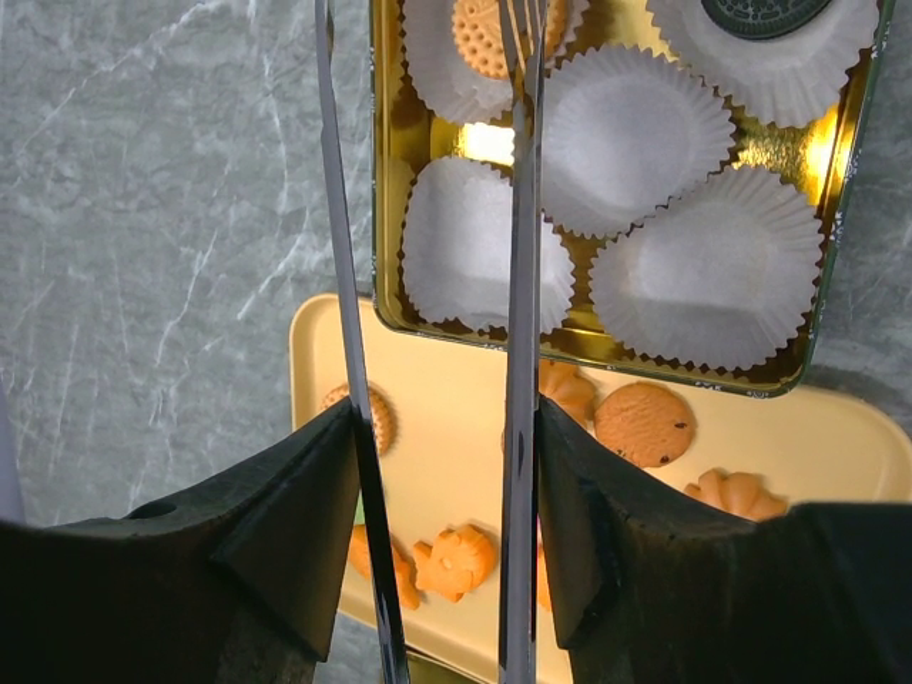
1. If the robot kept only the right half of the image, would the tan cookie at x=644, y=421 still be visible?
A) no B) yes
B)
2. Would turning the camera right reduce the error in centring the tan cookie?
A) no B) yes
B)
